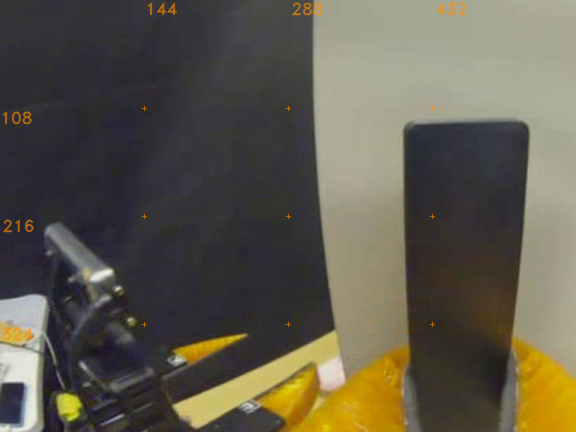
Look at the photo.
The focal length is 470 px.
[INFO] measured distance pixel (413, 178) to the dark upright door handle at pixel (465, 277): 3.1 centimeters
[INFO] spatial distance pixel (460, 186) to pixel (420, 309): 3.7 centimeters
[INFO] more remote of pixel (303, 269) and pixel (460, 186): pixel (303, 269)
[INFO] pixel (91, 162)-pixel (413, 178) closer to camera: pixel (413, 178)
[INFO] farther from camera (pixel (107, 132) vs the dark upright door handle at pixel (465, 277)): pixel (107, 132)
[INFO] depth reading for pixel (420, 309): 10.8 centimeters
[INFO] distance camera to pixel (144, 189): 105.6 centimeters
